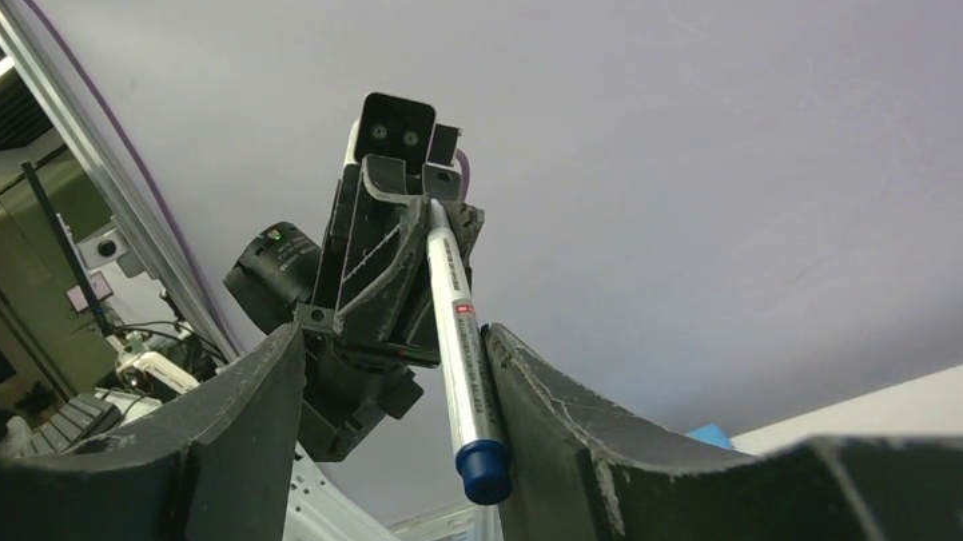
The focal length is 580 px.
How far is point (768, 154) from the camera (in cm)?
62.9
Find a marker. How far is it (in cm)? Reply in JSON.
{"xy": [473, 412], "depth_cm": 11.5}
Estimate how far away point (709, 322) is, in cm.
70.4
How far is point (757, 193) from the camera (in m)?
0.65
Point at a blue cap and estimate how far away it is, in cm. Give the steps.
Pixel: (481, 456)
Edge pixels: (481, 439), (484, 503)
Apparent size = √((484 - 481)² + (503 - 439)²) = 64 px
Actual size ≈ 1.2 cm
Distance from the camera = focal length × actual size / apparent size = 580 × 1.2 / 64 = 10.9 cm
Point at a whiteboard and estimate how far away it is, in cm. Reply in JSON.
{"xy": [701, 98], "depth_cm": 62.1}
